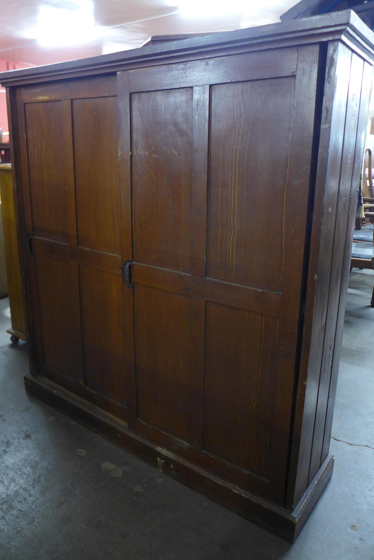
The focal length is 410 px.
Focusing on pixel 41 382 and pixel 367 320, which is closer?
pixel 41 382

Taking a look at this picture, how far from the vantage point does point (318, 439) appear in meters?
1.60

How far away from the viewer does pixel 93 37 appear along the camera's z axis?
8112mm

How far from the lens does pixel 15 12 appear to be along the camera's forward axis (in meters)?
6.86

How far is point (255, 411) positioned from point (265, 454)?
0.16 meters

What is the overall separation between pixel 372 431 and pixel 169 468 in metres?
1.08

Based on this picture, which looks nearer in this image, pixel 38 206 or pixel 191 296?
pixel 191 296

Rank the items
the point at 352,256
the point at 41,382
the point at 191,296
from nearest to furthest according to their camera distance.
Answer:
the point at 191,296
the point at 41,382
the point at 352,256

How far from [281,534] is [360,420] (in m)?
0.92

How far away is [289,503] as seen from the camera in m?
1.46

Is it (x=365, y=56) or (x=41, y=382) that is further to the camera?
(x=41, y=382)

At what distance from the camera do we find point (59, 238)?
201cm

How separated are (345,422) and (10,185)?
2.45 m

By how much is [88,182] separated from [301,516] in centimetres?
157

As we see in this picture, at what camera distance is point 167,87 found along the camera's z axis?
4.65 ft

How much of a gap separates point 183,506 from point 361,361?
5.62 ft

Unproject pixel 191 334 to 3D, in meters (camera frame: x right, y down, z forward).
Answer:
(0.02, 0.21, 1.57)

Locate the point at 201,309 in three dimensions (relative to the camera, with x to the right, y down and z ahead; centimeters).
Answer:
(5, 11, 151)

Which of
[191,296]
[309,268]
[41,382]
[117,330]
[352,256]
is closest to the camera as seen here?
[309,268]

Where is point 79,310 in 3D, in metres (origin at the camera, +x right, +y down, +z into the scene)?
(-0.53, 0.15, 2.02)

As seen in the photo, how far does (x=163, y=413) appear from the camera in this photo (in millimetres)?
1757

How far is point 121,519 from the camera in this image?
1.56 metres

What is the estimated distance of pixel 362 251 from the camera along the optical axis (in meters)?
3.27
